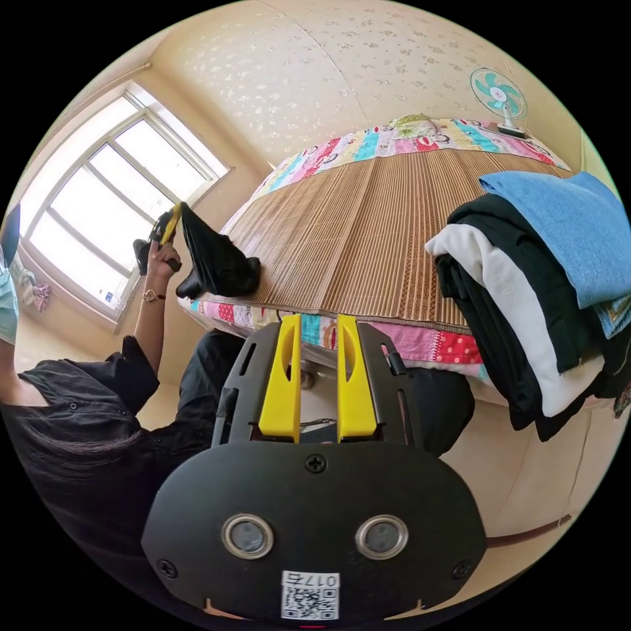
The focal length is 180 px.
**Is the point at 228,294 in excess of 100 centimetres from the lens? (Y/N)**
N

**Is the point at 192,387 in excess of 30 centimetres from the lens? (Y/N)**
Y

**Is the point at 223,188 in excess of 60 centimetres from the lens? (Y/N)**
Y

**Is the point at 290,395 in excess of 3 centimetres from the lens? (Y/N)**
Y

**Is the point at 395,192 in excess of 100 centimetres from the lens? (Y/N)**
N

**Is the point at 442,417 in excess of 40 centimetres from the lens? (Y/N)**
N

